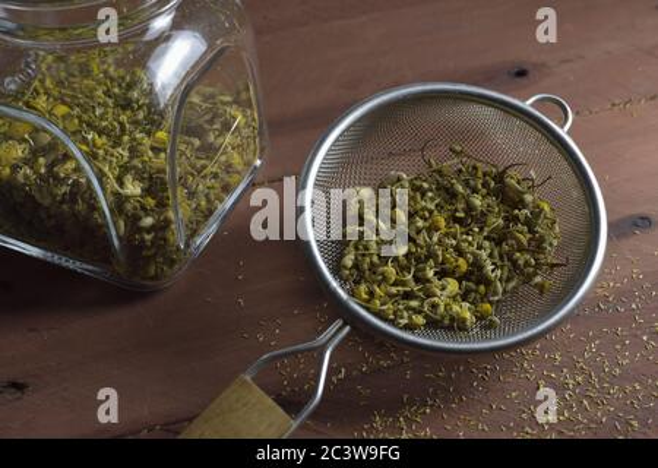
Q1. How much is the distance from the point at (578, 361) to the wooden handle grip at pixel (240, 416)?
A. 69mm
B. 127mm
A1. B. 127mm

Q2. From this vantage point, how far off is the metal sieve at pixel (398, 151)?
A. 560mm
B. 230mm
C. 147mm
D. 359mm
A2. A. 560mm

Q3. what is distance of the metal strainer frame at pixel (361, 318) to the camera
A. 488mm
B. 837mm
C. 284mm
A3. A. 488mm

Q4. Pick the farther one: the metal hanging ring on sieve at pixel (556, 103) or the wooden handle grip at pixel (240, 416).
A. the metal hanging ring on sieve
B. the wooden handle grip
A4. A. the metal hanging ring on sieve

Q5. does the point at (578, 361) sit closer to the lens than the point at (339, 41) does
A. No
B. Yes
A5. B. Yes

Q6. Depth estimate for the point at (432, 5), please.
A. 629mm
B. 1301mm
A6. A. 629mm

